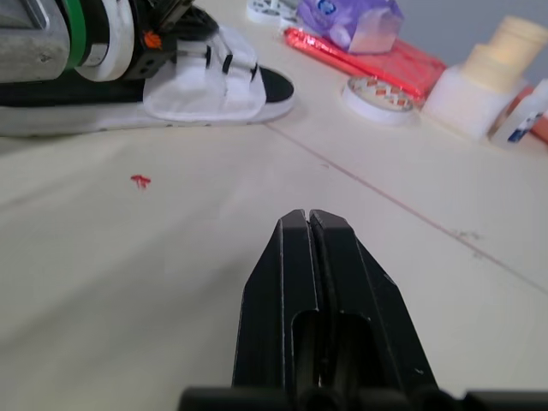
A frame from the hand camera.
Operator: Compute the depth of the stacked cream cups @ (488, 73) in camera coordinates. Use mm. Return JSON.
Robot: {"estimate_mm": 404}
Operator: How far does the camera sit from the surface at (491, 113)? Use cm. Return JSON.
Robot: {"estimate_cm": 40.7}
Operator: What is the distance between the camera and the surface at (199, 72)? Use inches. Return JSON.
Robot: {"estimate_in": 9.8}
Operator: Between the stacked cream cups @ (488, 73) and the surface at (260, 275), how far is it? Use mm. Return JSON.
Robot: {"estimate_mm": 461}
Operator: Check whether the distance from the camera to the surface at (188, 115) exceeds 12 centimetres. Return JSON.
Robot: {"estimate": true}
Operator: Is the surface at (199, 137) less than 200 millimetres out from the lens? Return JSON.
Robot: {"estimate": false}
